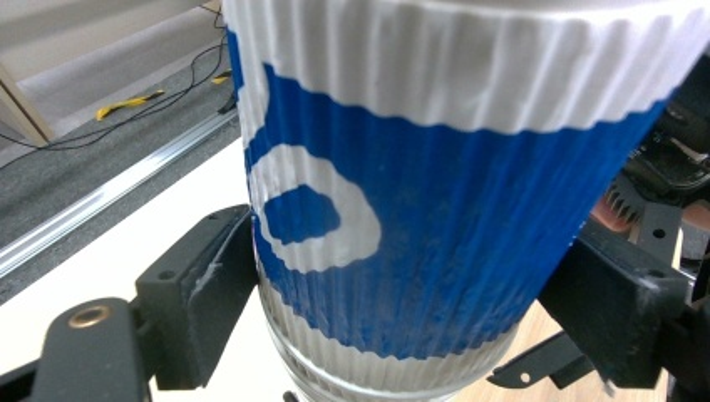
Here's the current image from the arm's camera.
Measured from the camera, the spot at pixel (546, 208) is 2.0 inches away.
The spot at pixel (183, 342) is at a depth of 2.6 inches.
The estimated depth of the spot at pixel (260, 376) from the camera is 13.6 inches.
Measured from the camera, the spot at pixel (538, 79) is 1.5 inches away.
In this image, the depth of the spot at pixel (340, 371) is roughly 2.9 inches.
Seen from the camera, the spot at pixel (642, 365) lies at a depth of 2.7 inches.
